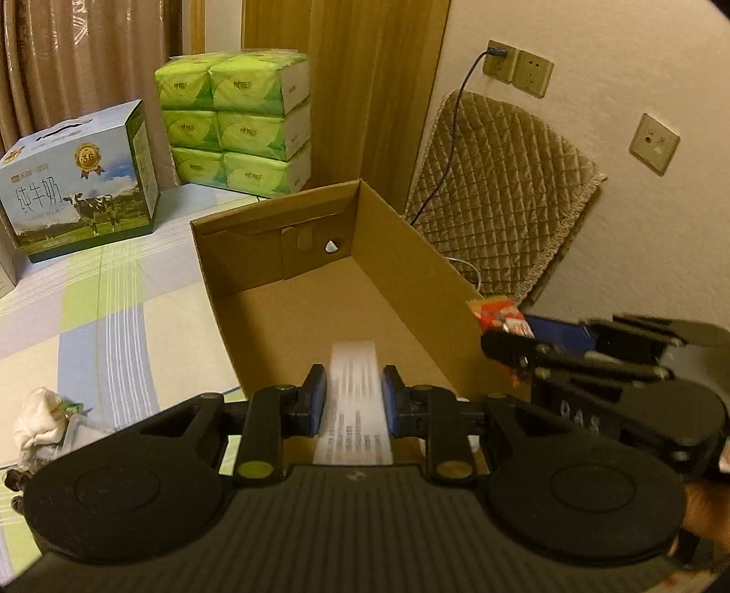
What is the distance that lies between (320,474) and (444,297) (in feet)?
0.995

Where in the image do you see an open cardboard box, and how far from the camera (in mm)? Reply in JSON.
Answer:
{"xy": [274, 268], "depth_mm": 440}

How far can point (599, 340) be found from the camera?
15.9cm

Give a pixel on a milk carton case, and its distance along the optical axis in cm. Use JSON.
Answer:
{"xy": [78, 182], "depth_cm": 37.4}

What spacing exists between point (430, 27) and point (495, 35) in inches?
6.53

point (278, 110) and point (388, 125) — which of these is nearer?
point (278, 110)

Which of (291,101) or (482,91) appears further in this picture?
(482,91)

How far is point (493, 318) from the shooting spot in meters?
0.199

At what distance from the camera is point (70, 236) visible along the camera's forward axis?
42.5 cm

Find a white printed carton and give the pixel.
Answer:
(354, 388)

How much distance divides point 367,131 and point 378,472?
2.751 feet

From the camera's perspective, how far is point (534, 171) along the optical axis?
599mm

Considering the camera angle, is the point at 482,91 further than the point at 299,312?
Yes

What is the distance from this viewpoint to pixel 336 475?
0.198ft

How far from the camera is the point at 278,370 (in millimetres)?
374

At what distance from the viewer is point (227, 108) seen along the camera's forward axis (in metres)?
0.466

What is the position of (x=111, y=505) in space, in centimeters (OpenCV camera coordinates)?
(-4.4, 3.9, 4.0)

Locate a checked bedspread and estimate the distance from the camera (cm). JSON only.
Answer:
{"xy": [91, 319], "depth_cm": 37.5}

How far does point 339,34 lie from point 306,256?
0.485m

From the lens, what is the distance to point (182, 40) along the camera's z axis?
91.3 cm

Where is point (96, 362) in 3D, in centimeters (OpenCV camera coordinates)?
(-33.2, 9.2, 33.6)
